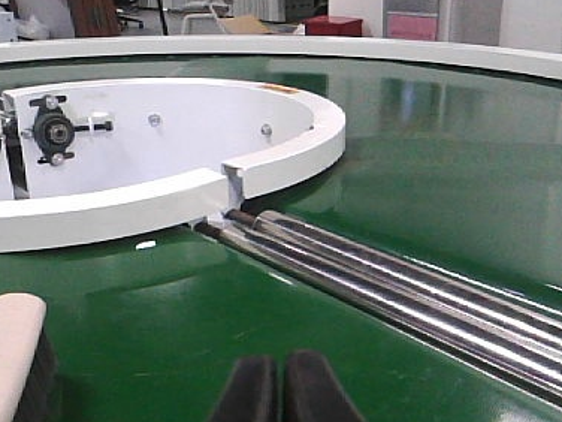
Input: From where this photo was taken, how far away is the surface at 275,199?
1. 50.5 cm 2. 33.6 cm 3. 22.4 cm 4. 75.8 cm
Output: 4
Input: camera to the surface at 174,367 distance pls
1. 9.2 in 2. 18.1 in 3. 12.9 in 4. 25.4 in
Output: 2
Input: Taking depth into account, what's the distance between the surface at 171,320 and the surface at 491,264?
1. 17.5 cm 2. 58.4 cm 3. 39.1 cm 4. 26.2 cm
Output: 4
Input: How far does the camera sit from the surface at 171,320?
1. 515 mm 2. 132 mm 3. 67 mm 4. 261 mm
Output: 1
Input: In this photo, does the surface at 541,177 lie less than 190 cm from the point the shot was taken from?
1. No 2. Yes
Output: 2
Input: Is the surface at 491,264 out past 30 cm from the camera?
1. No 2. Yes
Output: 2
